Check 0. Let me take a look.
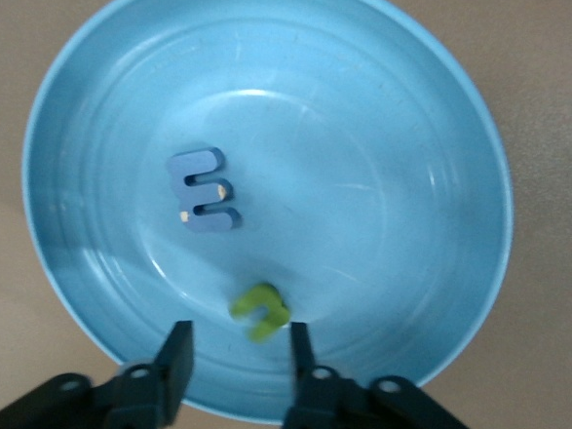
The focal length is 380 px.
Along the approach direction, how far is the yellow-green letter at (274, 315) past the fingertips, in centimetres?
2.1

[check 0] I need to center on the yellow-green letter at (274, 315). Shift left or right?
right

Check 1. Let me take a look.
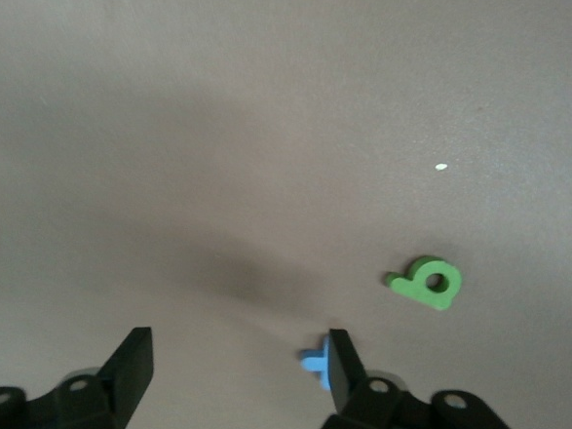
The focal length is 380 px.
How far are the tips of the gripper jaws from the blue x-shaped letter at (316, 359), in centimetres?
5.3

